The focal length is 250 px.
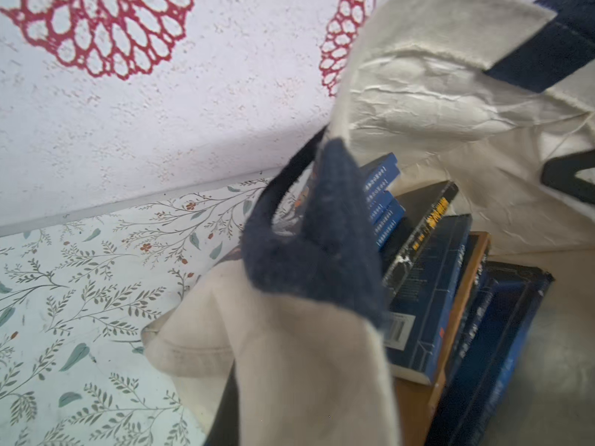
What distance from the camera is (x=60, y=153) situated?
329 millimetres

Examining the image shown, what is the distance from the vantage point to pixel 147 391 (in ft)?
0.811

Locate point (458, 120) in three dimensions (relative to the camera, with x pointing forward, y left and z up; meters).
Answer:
(0.186, -0.107, 0.065)

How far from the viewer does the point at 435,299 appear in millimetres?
170

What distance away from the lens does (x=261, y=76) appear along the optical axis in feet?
1.187

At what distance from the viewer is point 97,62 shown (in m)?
0.276

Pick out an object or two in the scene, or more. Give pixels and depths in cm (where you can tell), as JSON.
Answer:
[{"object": "books", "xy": [427, 290], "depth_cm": 17.7}, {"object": "navy strap", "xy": [322, 239]}]

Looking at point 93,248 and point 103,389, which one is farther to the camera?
point 93,248

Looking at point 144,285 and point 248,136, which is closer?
point 144,285

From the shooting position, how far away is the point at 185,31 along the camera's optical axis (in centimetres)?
29.0

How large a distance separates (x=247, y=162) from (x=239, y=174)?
0.100 ft

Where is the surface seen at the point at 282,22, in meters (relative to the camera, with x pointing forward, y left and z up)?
(0.323, 0.022, 0.246)

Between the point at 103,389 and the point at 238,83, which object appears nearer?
the point at 103,389

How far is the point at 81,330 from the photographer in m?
0.273

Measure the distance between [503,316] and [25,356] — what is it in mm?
465

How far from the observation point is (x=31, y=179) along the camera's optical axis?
13.22 inches

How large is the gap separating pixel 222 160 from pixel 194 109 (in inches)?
4.01

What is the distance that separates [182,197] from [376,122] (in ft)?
1.138
